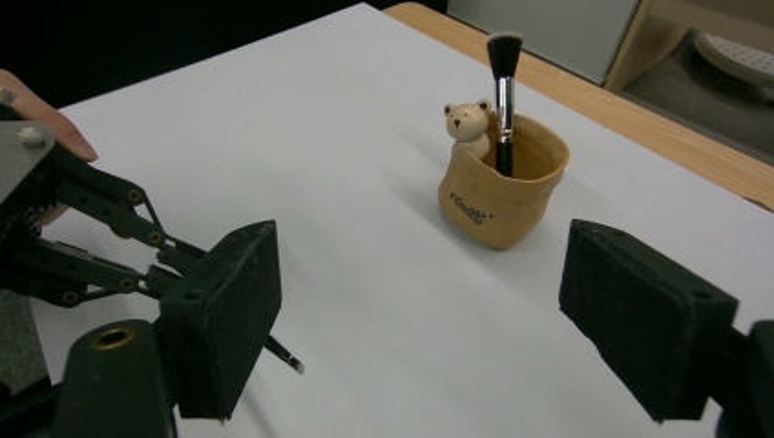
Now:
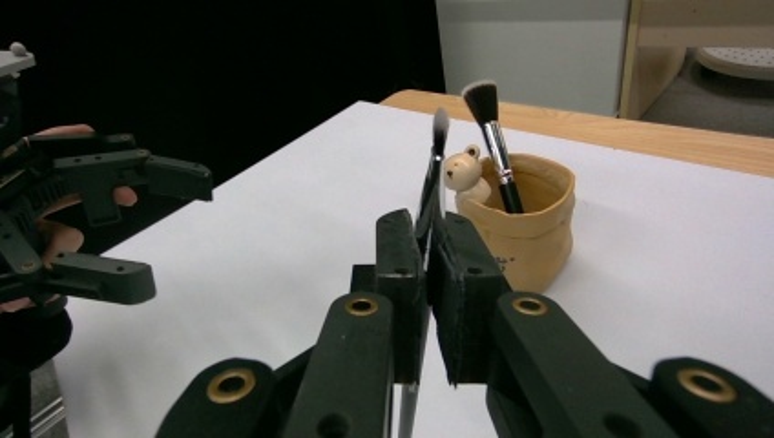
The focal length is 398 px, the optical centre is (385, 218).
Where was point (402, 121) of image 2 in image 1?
[404, 39]
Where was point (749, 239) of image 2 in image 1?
[688, 240]
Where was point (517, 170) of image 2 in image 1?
[517, 131]
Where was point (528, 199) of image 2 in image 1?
[519, 163]
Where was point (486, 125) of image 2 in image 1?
[501, 78]
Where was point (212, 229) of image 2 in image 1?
[187, 111]
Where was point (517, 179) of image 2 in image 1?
[515, 141]
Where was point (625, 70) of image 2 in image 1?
[627, 35]
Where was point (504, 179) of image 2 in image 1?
[503, 138]
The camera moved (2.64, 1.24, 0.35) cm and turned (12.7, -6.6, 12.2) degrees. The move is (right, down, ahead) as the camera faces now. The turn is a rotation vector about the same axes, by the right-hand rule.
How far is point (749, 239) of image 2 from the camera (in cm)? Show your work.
In image 1: (688, 240)
Lens distortion: small
With the camera's turn undone = (688, 240) rotated by (-12.7, 6.6, -12.2) degrees = (782, 258)
Shift in x = 782 - 749 = 33 px
Pixels from centre = 782 - 385 = 397 px
Depth = (focal length * move right - pixels from centre * move ahead) / shift = (398 * 2.64 - 397 * 0.35) / 33 = (1050.72 - 138.95) / 33 = 911.77 / 33 = 27.6 cm
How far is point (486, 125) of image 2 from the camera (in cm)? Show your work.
In image 1: (501, 78)
Lens distortion: small
With the camera's turn undone = (501, 78) rotated by (-12.7, 6.6, -12.2) degrees = (521, 142)
Shift in x = 521 - 486 = 35 px
Pixels from centre = 521 - 385 = 136 px
Depth = (focal length * move right - pixels from centre * move ahead) / shift = (398 * 2.64 - 136 * 0.35) / 35 = (1050.72 - 47.6) / 35 = 1003.12 / 35 = 28.7 cm
